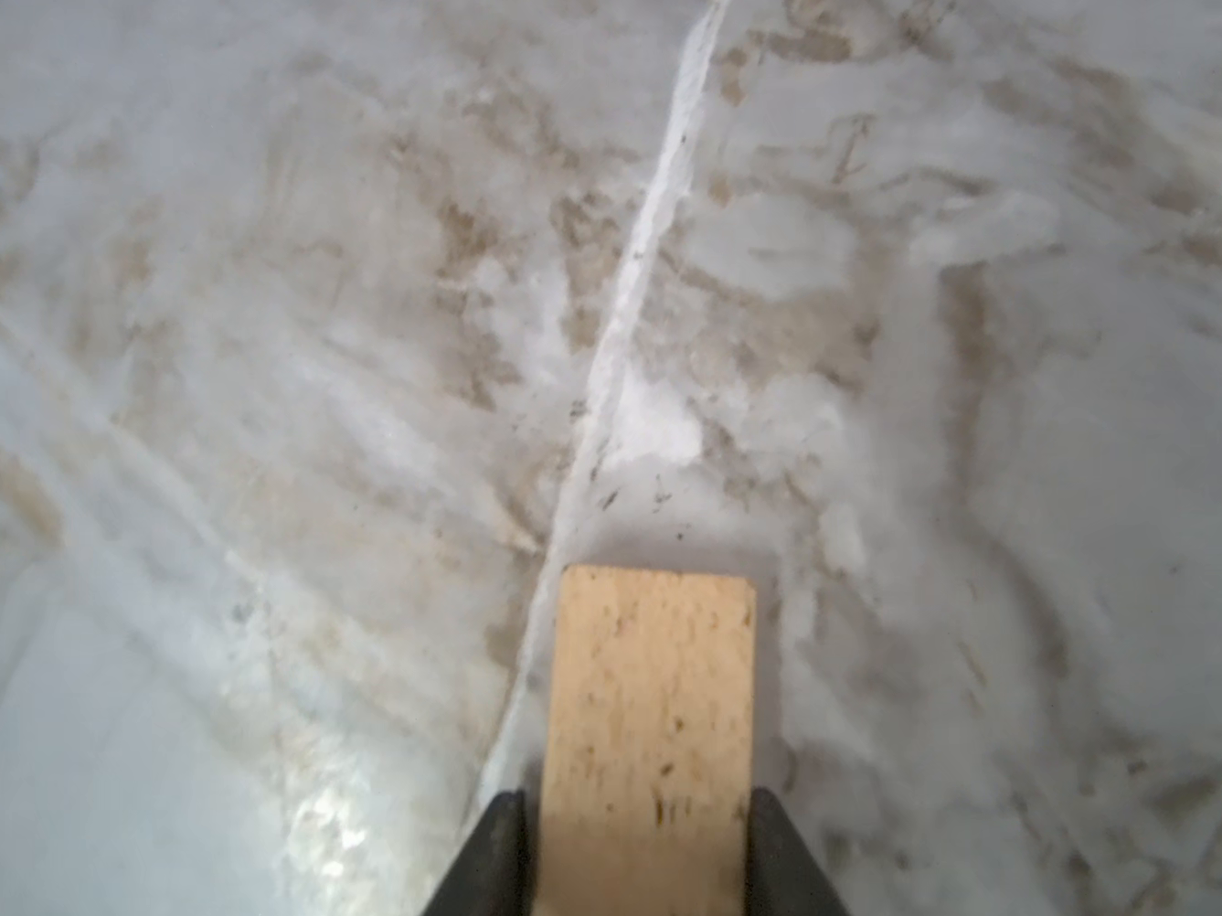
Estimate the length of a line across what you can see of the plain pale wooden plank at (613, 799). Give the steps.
Physical span ≈ 2.9 cm
Edges: (541, 796), (747, 805)
Span in pixels = sqrt((747 - 541)^2 + (805 - 796)^2) = 206 px
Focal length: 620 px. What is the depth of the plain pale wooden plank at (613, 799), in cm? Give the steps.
Distance = focal length * physical span / span in pixels = 620 * 2.9 / 206 = 8.7 cm
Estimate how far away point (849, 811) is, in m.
0.099
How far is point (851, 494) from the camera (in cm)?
10.8
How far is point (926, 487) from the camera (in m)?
0.108
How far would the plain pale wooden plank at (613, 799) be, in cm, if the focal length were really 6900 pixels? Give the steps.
Distance = focal length * physical span / span in pixels = 6900 * 2.9 / 206 = 97.1 cm
